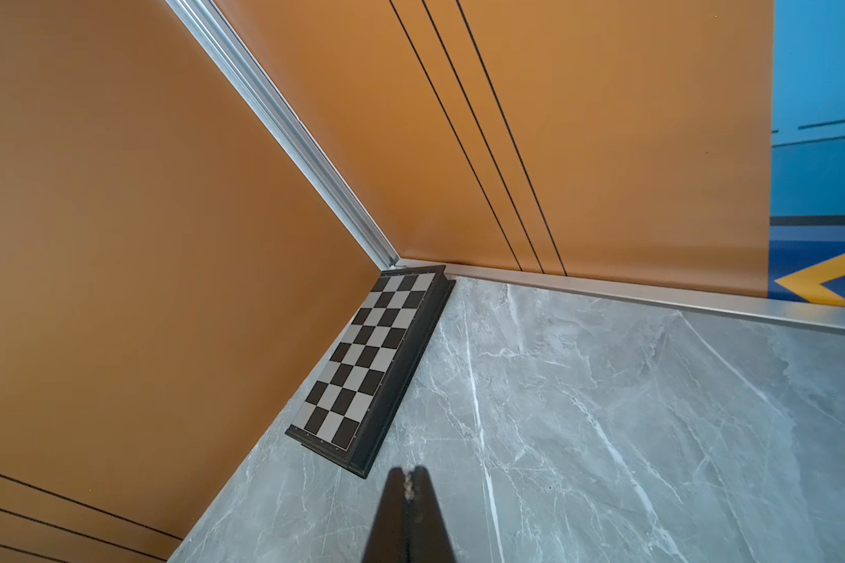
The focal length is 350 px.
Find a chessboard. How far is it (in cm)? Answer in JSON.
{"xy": [342, 423], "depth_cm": 47.4}
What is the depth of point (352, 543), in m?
0.40
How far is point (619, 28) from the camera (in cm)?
26.1
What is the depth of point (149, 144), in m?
0.53
